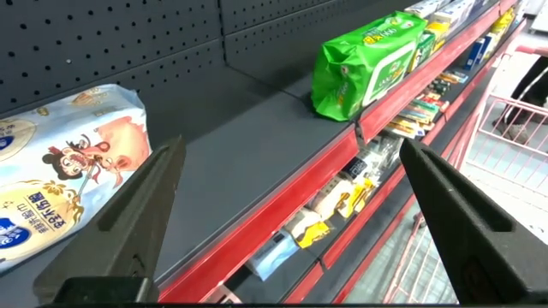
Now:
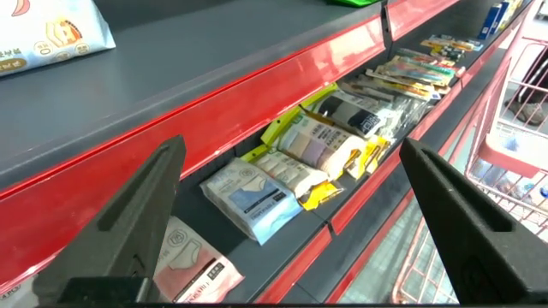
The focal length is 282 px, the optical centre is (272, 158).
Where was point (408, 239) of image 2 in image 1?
[397, 259]
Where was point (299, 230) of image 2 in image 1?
[295, 266]
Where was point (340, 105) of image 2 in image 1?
hidden
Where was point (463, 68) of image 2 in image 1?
[447, 102]
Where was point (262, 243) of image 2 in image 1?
[264, 278]
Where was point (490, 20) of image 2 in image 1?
[474, 53]
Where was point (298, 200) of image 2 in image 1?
[295, 240]
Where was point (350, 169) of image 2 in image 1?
[340, 209]
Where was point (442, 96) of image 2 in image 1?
[426, 132]
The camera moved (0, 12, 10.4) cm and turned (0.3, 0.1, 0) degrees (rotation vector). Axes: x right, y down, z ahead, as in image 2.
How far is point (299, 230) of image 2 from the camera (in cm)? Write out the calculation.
Match in image 1: (295, 266)
Lens distortion: small
Without the rotation = (295, 266) rotated by (-0.3, -0.1, 0) degrees = (295, 268)
Shift in y = 268 - 230 = 38 px
Pixels from centre = 268 - 158 = 110 px
Depth = (focal length × move down - pixels from centre × move ahead) / shift = (282 × 12 - 110 × 10.4) / 38 = (3384 - 1144) / 38 = 2240 / 38 = 58.9 cm
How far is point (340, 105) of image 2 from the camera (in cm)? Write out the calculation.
Match in image 1: hidden, so can't triangulate
Estimated depth ≈ 74.2 cm
